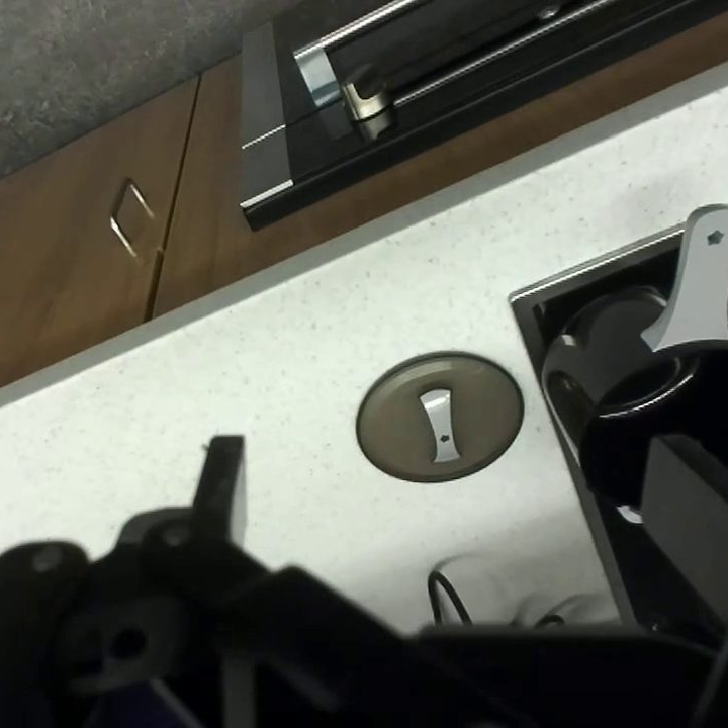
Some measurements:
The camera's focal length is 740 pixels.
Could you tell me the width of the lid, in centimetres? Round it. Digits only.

11

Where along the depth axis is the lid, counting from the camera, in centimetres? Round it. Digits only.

48

